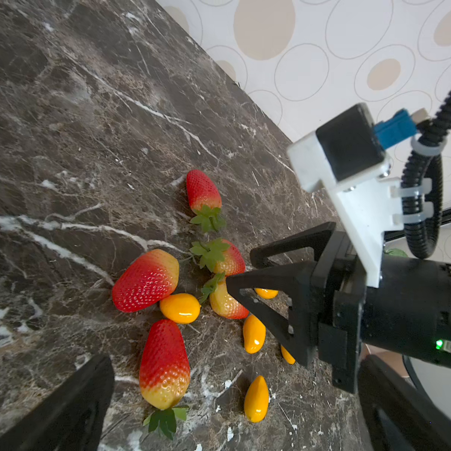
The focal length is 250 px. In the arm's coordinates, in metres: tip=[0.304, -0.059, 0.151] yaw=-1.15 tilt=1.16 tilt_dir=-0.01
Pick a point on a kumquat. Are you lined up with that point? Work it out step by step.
Kumquat: pixel (255, 398)
Going straight down, the gripper lands at: (94, 376)
Gap right in the image ≈ 0.151 m
Gap up in the image ≈ -0.019 m
Image right, in the arm's axes = (cos(yaw), sin(yaw)) = (cos(-1.15), sin(-1.15)) = (0.408, -0.913)
Image up, in the arm's axes = (-sin(yaw), cos(yaw)) = (0.913, 0.408)
Move = gap right * image right + gap up * image up = 0.151 * (0.408, -0.913) + (-0.019) * (0.913, 0.408) = (0.044, -0.146) m
Goal = tip + move = (0.304, -0.059) + (0.044, -0.146) = (0.348, -0.205) m
Distance to move = sqrt(0.044^2 + (-0.146)^2) = 0.152 m
Lined up (within 0.02 m)? 0.152 >= 0.02, so no
